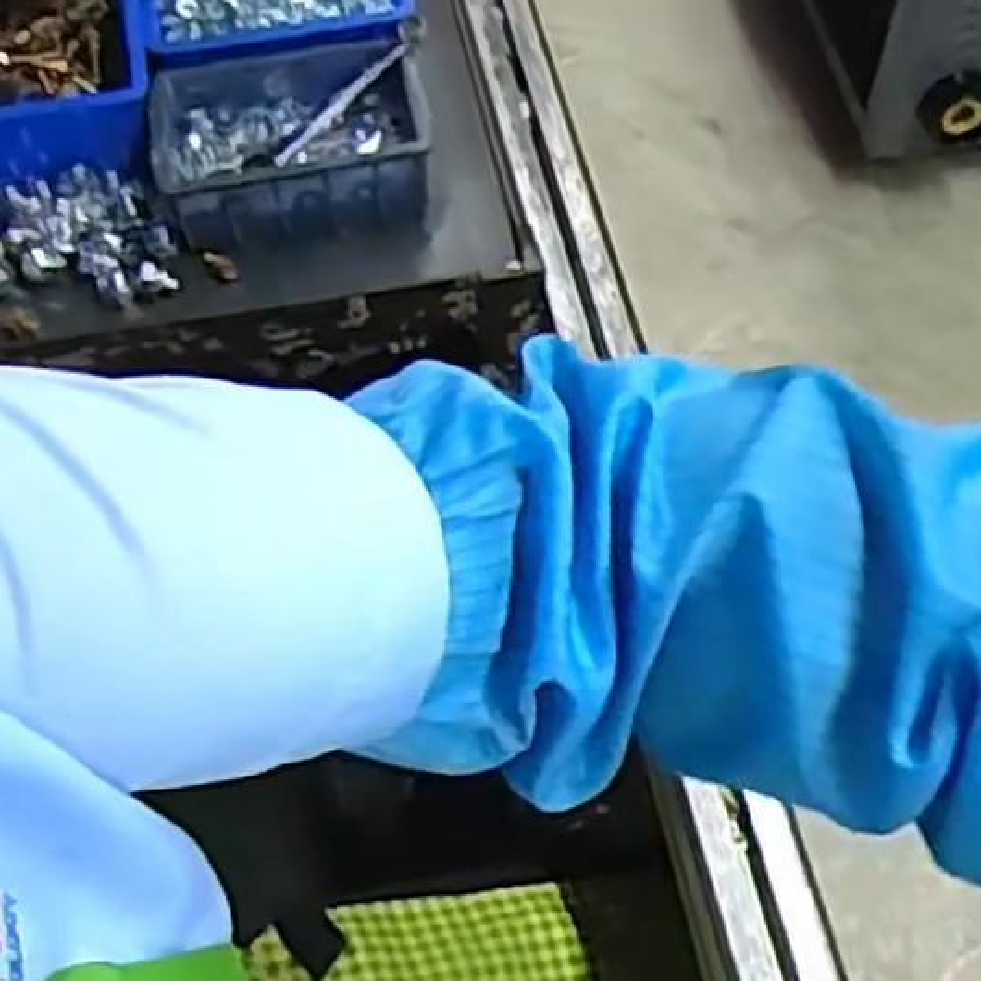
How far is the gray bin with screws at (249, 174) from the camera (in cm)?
74.1
